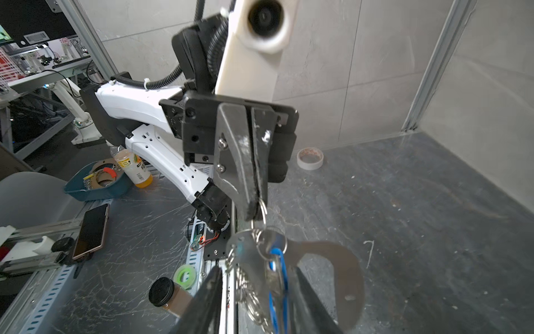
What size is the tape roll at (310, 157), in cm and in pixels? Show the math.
Physical span ~ 9.4 cm
Edges: (296, 159), (323, 159)
Span in pixels = 323 - 296 = 27 px
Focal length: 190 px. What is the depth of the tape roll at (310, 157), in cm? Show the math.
Depth = focal length * physical span / span in pixels = 190 * 9.4 / 27 = 66.1 cm
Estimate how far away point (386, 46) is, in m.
0.59
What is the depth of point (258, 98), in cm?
16.3
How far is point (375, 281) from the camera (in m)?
0.39
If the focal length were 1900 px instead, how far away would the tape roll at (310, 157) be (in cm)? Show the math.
Depth = focal length * physical span / span in pixels = 1900 * 9.4 / 27 = 661.5 cm
